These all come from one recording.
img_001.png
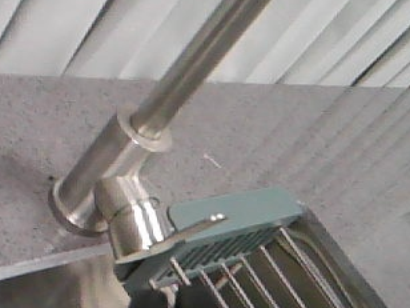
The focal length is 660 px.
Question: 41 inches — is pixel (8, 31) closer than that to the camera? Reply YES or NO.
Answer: YES

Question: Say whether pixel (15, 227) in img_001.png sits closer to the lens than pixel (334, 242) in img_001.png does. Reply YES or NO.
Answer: YES

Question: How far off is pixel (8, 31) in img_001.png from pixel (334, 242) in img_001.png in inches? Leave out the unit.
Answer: 15.1

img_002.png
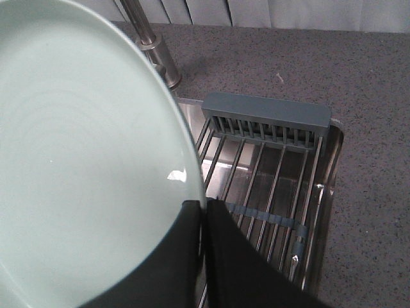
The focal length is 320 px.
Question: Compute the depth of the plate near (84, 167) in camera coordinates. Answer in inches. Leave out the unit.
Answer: 6.8

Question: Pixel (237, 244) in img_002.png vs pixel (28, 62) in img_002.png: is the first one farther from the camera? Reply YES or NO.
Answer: NO

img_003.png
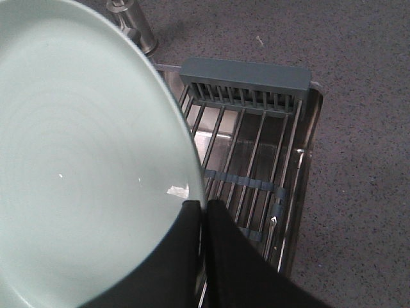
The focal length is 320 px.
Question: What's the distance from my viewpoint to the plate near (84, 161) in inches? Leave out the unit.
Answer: 6.7

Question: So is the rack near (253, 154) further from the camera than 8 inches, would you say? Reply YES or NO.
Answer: YES

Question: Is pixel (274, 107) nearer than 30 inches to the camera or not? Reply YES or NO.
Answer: YES

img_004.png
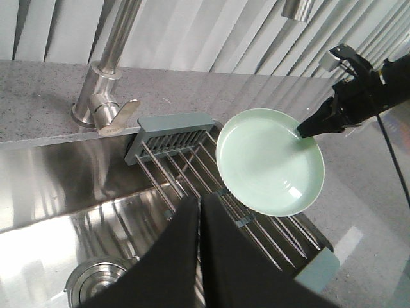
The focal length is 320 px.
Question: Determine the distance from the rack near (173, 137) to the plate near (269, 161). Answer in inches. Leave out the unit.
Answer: 7.4

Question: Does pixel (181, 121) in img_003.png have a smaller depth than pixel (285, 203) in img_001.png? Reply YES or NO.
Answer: YES

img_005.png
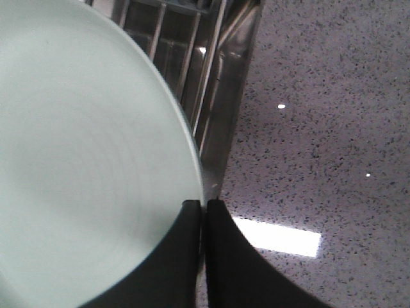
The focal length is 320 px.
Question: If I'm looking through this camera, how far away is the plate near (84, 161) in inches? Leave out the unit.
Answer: 6.6

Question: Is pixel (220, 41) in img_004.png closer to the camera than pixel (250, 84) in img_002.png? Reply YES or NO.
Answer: NO

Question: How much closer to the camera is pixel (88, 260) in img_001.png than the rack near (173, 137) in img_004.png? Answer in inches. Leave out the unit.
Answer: 5.3

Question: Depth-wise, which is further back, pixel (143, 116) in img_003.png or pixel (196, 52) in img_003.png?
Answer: pixel (196, 52) in img_003.png

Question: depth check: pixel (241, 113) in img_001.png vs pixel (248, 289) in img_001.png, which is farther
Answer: pixel (241, 113) in img_001.png

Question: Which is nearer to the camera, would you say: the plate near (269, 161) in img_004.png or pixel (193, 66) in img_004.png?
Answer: plate near (269, 161) in img_004.png

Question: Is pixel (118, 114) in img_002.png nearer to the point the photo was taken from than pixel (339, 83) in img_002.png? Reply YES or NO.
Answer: YES

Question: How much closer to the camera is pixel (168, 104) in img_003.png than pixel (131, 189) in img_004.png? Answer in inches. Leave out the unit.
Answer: 18.7

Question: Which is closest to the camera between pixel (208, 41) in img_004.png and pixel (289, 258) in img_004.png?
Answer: pixel (289, 258) in img_004.png

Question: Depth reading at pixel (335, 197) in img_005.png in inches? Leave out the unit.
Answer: 10.1

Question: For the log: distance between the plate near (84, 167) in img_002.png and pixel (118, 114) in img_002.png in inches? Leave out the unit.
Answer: 1.4

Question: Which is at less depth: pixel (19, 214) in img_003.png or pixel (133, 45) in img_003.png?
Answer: pixel (133, 45) in img_003.png

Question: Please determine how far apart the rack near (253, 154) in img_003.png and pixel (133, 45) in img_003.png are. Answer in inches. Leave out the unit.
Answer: 12.7

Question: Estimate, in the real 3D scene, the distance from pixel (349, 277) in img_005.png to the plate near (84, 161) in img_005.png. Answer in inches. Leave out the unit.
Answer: 8.7

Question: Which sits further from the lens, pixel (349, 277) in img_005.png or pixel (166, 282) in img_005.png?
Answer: pixel (349, 277) in img_005.png

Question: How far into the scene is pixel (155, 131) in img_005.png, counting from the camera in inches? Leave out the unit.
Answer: 5.8

